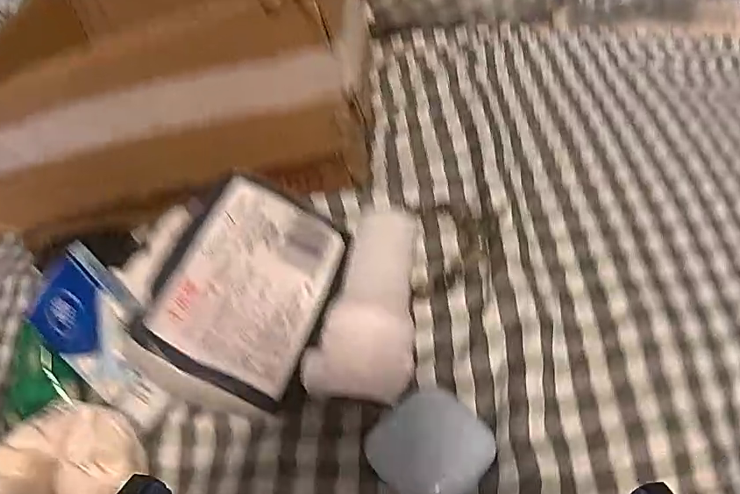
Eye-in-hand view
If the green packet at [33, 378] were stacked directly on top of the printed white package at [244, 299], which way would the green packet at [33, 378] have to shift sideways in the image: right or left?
Right.
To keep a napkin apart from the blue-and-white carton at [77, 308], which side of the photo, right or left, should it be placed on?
Right.
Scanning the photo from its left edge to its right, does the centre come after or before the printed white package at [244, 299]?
After.
